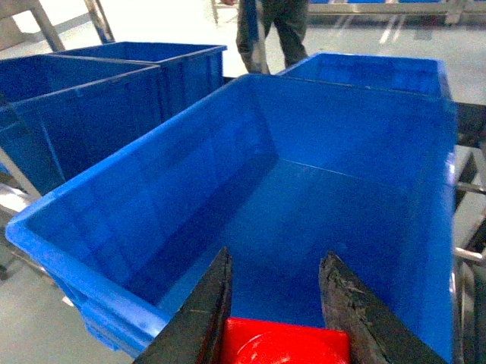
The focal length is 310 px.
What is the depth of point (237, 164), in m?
0.578
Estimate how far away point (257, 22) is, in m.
0.868
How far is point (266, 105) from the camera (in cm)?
55.6
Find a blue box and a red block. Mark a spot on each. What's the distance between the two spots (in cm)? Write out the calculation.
Blue box: at (301, 172), depth: about 57.2 cm
Red block: at (252, 341), depth: about 7.1 cm
Difference in the image plane: about 12.0 cm
Depth difference = 57.2 - 7.1 = 50.1 cm
Distance = sqrt(difference in the image plane^2 + depth difference^2) = sqrt(12.0^2 + 50.1^2) = 51.5 cm
